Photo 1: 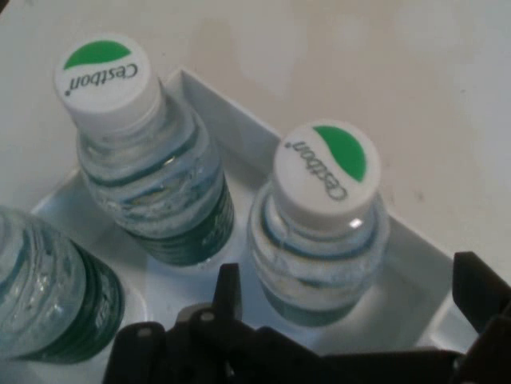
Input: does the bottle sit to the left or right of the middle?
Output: left
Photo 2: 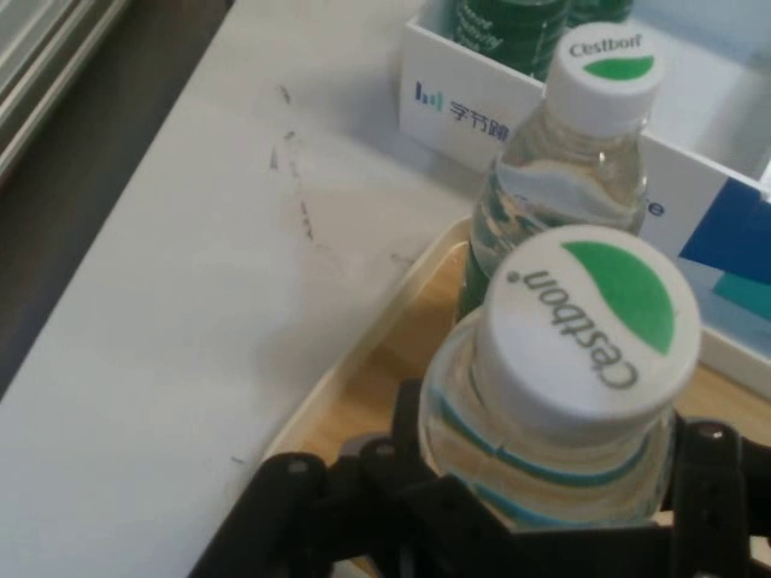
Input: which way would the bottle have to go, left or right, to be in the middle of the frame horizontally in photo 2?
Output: left
